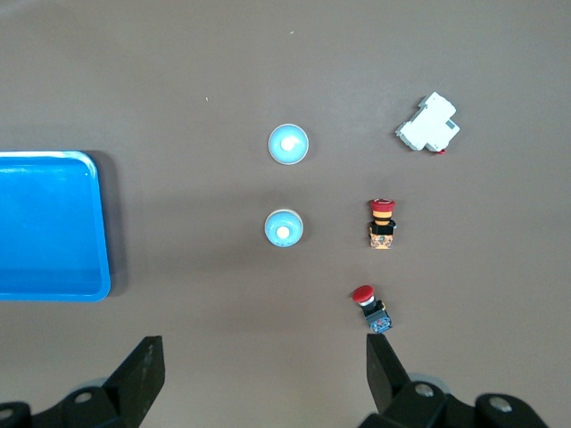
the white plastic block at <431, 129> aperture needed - 8.2 cm
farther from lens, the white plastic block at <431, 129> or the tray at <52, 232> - the tray
